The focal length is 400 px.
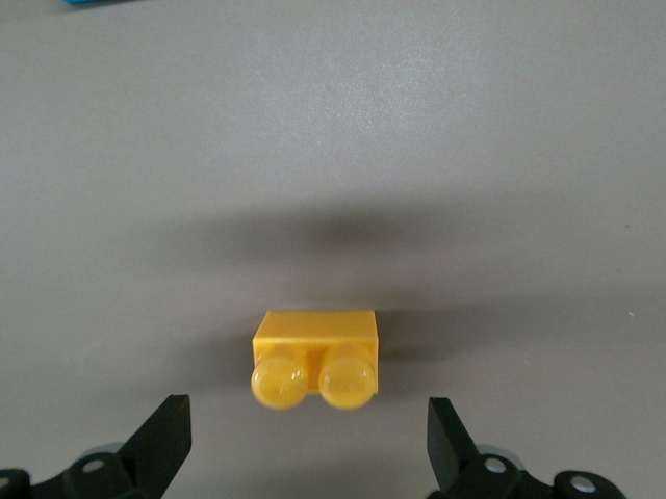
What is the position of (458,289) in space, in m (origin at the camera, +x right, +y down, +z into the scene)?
(0.069, 0.020, 0.228)

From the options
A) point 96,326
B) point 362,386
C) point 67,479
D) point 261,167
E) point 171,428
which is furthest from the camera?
point 96,326

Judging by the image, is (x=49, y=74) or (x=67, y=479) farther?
(x=49, y=74)

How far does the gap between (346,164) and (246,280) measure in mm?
85

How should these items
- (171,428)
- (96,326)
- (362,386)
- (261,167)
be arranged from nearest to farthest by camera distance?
(171,428), (362,386), (261,167), (96,326)

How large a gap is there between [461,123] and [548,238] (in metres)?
0.080

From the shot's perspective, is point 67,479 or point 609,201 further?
point 609,201

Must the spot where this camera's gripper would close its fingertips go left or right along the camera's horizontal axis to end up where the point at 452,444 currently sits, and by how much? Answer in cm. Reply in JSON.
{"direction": "right", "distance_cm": 4.4}

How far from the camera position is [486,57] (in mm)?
201

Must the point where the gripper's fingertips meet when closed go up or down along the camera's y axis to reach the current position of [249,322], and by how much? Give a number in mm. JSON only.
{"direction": "up", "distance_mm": 22}

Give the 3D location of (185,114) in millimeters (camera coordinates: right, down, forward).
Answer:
(-79, -73, 210)

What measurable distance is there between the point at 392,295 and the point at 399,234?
36 millimetres

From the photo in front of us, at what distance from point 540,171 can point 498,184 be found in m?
0.023

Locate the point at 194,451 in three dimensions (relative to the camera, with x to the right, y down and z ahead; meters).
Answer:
(-0.090, 0.126, 0.254)

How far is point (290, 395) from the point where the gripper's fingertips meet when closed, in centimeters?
2.5

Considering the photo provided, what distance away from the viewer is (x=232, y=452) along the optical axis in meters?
0.254

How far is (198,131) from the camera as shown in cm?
21.1

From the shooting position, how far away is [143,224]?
223 millimetres

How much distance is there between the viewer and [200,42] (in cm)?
20.1

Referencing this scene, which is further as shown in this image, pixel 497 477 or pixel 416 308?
pixel 416 308

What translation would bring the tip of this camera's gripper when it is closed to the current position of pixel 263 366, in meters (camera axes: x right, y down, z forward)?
(-0.023, -0.010, 0.023)

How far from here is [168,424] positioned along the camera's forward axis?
0.129m

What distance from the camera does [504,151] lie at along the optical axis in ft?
0.693

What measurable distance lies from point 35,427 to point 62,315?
0.264 feet

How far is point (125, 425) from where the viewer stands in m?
0.251

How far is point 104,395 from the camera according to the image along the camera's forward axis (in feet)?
0.808

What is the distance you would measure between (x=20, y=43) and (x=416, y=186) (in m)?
0.214
